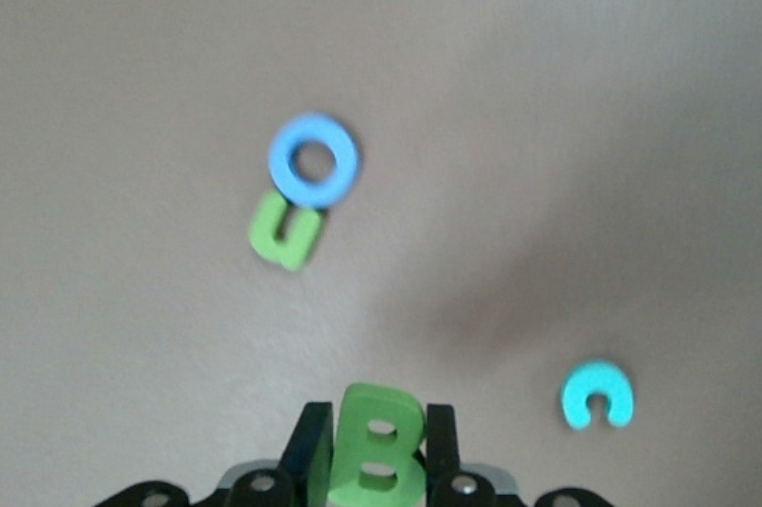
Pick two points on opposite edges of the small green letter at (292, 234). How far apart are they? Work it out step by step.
Real size ≈ 2.5 cm
Edge pixels: (255, 217), (314, 245)
Size in the image = sqrt((314 - 255)^2 + (245 - 217)^2) = 65 px
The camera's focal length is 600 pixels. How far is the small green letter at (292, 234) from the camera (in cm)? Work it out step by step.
Distance = focal length * real size / size in the image = 600 * 2.5 / 65 = 23.1 cm
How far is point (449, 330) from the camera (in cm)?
22.4
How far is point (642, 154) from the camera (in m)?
0.22
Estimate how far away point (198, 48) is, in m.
0.23
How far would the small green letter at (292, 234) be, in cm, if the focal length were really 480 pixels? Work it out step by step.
Distance = focal length * real size / size in the image = 480 * 2.5 / 65 = 18.5 cm
